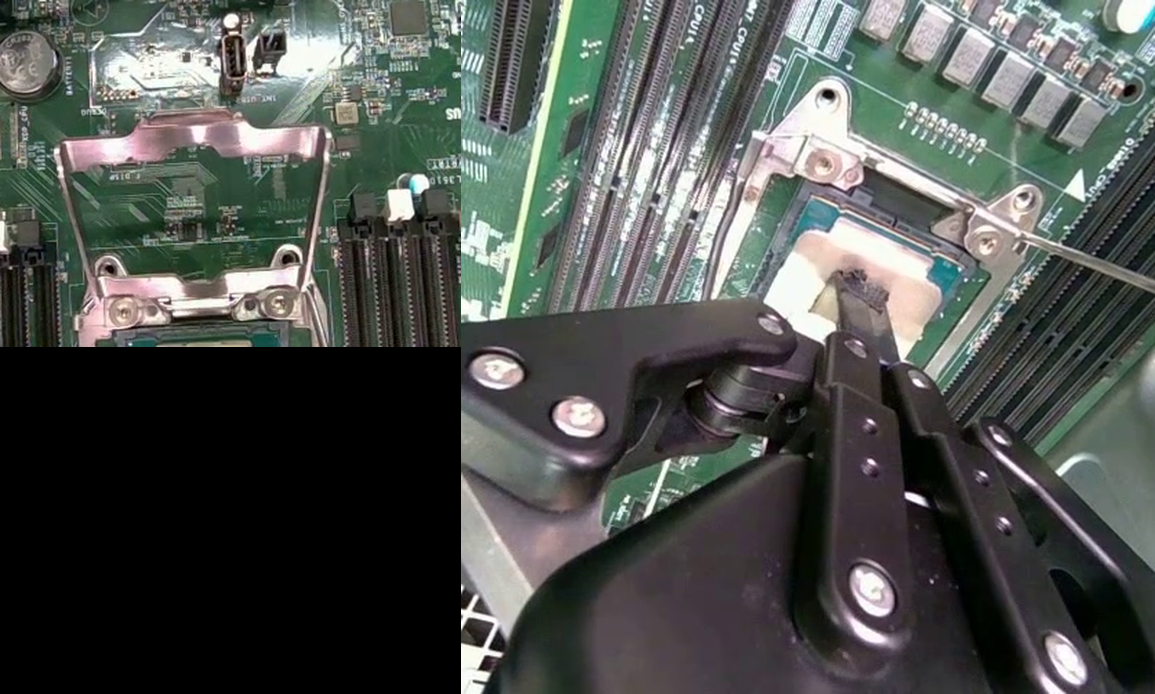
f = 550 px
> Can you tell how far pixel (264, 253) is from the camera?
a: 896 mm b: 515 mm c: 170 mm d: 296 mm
c: 170 mm
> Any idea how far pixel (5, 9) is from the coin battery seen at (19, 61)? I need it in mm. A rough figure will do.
18 mm
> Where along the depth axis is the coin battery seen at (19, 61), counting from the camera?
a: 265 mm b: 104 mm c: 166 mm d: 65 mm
c: 166 mm
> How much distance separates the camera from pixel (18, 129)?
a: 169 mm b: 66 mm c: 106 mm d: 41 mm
a: 169 mm
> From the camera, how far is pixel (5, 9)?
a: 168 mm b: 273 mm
a: 168 mm
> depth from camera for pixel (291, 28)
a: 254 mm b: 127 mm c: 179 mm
c: 179 mm
